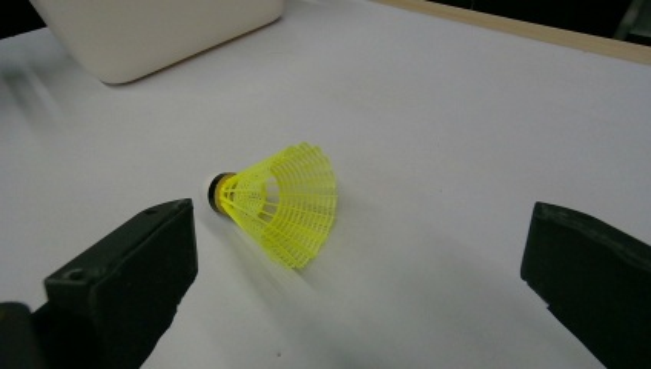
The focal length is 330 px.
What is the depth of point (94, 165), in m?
0.260
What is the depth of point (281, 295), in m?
0.172
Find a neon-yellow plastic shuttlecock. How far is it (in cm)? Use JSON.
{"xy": [277, 197], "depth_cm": 21.6}
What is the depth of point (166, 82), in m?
0.343
